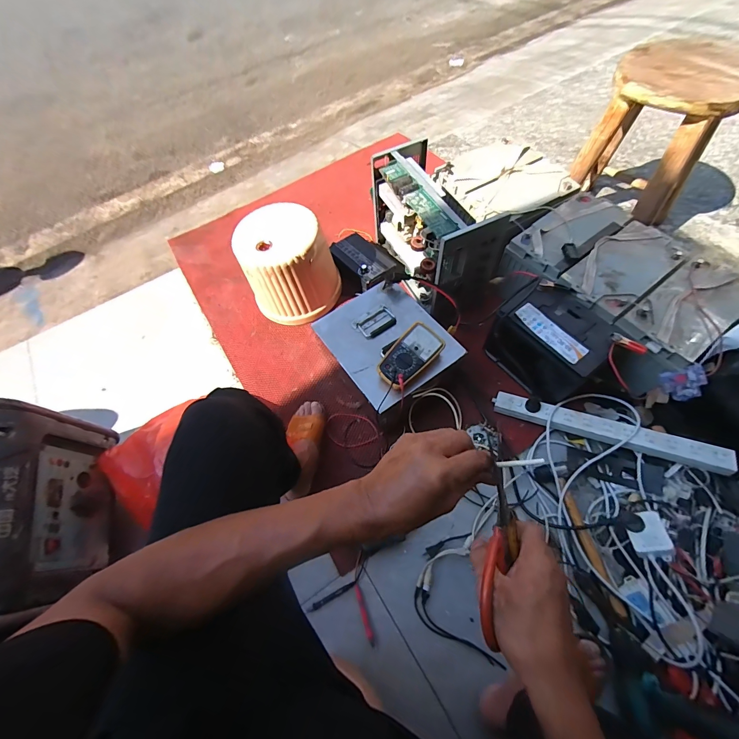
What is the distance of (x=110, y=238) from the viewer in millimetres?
1422

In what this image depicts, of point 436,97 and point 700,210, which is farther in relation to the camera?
point 436,97

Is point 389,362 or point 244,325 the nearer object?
point 389,362

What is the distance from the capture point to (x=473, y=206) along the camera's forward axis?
3.281 ft

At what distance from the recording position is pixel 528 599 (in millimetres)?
296

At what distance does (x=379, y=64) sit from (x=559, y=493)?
7.941 feet

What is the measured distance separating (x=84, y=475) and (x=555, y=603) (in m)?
0.93

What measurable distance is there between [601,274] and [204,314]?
115.6 centimetres

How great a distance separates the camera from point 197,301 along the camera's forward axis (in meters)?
1.15

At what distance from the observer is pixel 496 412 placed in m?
0.91

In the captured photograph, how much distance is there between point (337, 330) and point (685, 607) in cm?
89.4

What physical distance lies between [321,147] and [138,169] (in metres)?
0.85

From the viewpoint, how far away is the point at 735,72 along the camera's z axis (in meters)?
0.82

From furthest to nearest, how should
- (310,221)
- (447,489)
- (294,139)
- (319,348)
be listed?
1. (294,139)
2. (319,348)
3. (310,221)
4. (447,489)

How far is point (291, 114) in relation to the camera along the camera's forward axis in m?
1.79

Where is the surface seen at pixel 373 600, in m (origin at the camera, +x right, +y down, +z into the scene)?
(0.008, 0.510, 0.748)

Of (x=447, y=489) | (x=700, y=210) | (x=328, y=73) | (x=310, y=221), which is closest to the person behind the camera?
(x=447, y=489)

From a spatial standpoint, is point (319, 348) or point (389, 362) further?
point (319, 348)

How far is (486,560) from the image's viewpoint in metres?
0.32

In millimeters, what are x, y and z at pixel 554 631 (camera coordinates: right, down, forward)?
(156, 221, 285)

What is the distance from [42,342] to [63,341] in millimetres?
92

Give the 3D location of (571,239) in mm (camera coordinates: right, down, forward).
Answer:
(542, -350, 910)

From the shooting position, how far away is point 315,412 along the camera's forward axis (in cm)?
92.7
